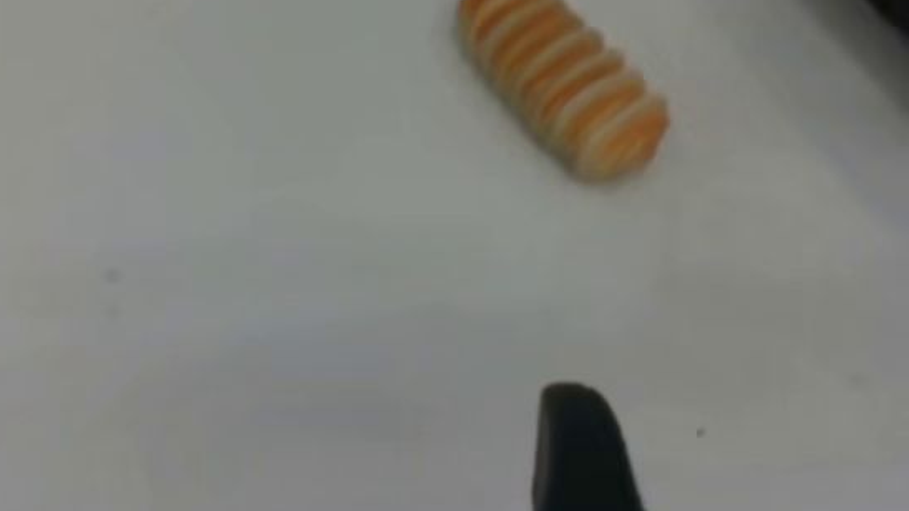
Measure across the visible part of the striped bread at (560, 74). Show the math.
True size ≈ 5.9 cm
Edge pixels: (520, 115), (599, 35)
Size in pixels = √((599 - 520)² + (115 - 35)²) = 112 px
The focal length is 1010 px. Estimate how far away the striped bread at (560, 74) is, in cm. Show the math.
Distance from the camera = focal length · true size / size in pixels = 1010 · 5.9 / 112 = 53.2 cm
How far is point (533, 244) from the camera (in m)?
0.517
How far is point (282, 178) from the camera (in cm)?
53.8
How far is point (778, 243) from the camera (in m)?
0.520
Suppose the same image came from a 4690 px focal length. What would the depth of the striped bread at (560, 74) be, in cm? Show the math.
Distance from the camera = focal length · true size / size in pixels = 4690 · 5.9 / 112 = 247.1 cm
